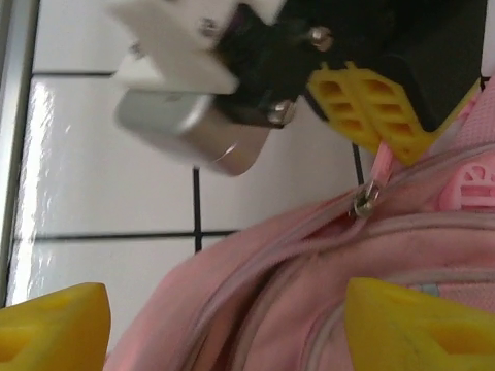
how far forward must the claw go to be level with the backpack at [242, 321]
2.1 in
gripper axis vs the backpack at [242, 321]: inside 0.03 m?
nope
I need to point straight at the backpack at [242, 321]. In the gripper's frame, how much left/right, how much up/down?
right by 0.4 in; down by 2.7 in
